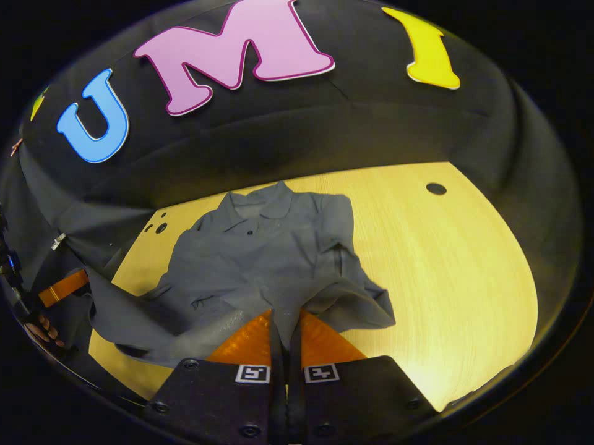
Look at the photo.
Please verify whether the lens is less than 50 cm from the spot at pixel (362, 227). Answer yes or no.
yes
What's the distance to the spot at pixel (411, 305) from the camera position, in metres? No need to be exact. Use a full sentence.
The spot at pixel (411, 305) sits 0.23 m from the camera.
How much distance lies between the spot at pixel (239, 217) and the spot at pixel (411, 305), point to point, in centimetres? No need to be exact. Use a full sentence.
The vector from the spot at pixel (239, 217) to the spot at pixel (411, 305) has a length of 44 cm.
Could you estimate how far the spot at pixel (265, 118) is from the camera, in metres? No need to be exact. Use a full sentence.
Measured from the camera, the spot at pixel (265, 118) is 0.38 m away.
